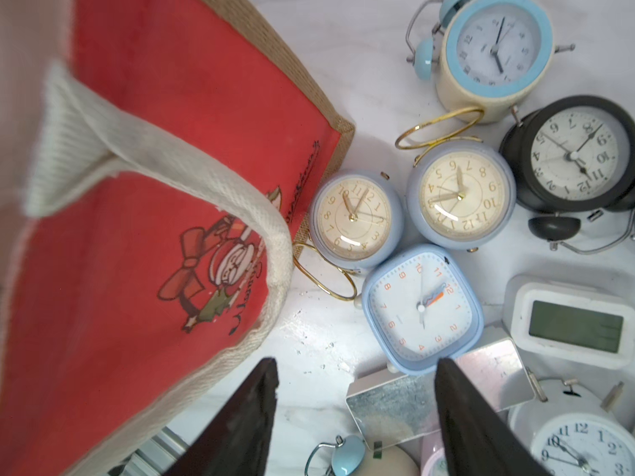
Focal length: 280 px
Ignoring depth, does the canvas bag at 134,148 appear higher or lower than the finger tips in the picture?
Higher.
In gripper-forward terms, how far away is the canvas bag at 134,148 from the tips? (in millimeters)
27 millimeters.
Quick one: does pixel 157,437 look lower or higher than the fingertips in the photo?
Lower.
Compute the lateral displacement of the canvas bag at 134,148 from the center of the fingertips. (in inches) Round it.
Left: 3 inches.
